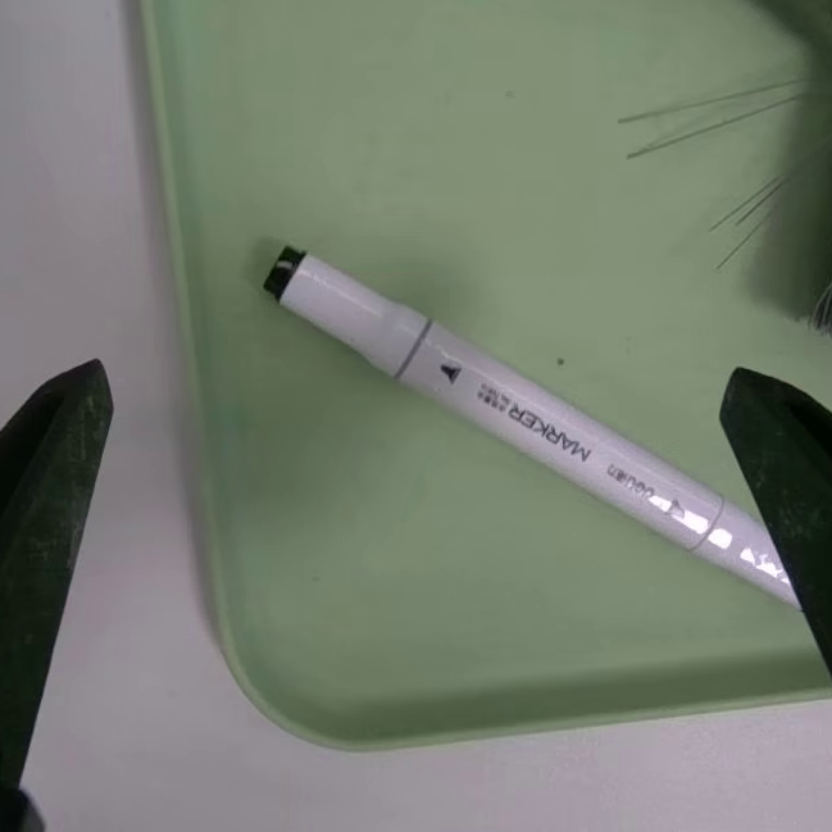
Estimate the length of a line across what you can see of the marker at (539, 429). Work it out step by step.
Physical size ≈ 1.5 cm
Opposite edges: (525, 454), (559, 397)
Apparent size = √((559 - 525)² + (454 - 397)²) = 66 px
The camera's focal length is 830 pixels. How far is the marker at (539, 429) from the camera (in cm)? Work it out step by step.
Distance = focal length · physical size / apparent size = 830 · 1.5 / 66 = 18.9 cm
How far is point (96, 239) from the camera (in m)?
0.202
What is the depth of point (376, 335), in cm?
18.6
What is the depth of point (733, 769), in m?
0.212
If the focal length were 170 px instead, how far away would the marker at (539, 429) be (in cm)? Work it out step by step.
Distance = focal length · physical size / apparent size = 170 · 1.5 / 66 = 3.9 cm
